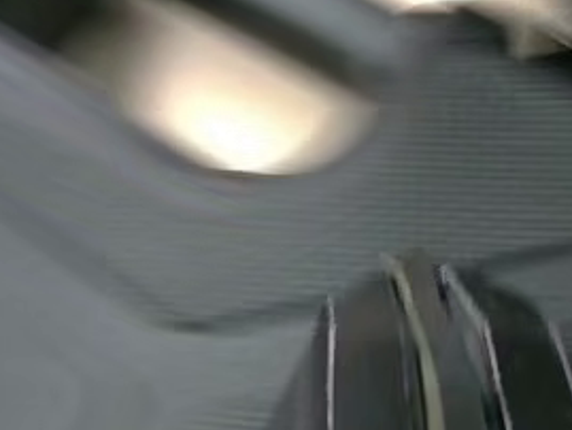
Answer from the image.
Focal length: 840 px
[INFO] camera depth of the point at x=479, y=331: 7.3 centimeters
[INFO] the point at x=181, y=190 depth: 13.8 centimeters
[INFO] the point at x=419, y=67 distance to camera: 13.6 centimeters
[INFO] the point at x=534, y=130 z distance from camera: 12.8 centimeters
